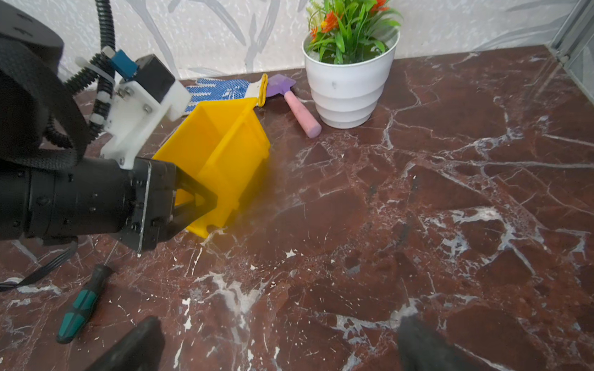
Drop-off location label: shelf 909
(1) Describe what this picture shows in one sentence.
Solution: A black robotic gripper is at a yellow plastic container on a reddish-brown marbled surface, with a potted plant, a small tool with a pink handle, a patterned glove and a screwdriver nearby.
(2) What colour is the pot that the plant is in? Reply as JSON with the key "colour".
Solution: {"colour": "white"}
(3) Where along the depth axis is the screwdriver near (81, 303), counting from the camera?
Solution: 27.0 cm
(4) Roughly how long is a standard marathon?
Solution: A standard marathon is about 42.2 kilometres long.
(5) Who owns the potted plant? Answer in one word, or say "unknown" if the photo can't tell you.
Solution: Unknown
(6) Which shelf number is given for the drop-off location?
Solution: The drop-off location is shelf 909.
